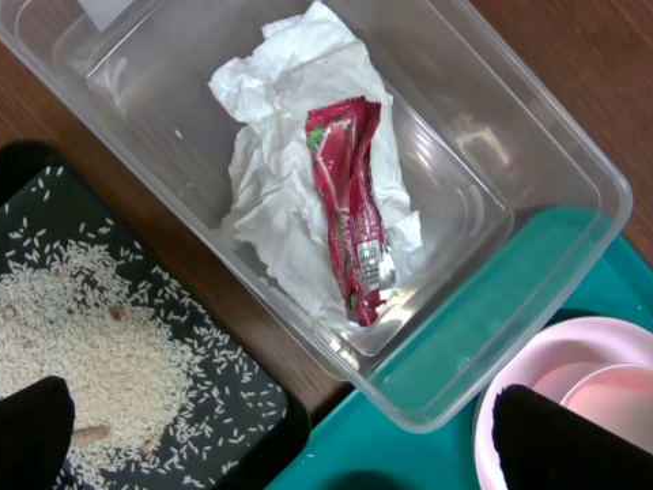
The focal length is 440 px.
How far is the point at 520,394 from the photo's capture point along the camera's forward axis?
9.2cm

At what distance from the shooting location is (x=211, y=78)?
315 millimetres

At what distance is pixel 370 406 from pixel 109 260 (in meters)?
0.220

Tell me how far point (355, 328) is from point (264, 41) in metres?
0.213

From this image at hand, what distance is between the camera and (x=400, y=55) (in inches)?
12.62

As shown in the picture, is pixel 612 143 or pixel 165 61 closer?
pixel 165 61

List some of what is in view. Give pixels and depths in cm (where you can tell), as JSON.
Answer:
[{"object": "napkin", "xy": [285, 162], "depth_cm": 27.1}, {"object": "clear tub", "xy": [529, 150]}]

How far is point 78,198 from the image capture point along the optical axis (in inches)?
11.59

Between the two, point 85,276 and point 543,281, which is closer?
point 543,281

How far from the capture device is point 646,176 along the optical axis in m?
0.392

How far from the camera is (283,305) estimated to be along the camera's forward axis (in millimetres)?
282

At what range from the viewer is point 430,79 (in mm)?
316

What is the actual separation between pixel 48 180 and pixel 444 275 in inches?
11.66

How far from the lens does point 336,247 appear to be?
27.2cm

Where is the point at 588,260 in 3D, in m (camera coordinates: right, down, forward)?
(0.143, 0.009, 0.256)

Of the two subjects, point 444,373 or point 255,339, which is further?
point 255,339

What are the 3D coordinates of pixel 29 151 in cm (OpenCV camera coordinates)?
(-20.7, -6.5, 28.8)

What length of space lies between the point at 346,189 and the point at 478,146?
0.121m
